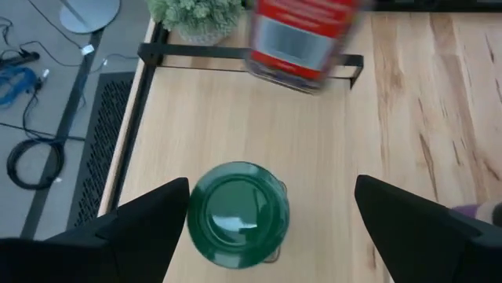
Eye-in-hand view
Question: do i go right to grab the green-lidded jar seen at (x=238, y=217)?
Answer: No

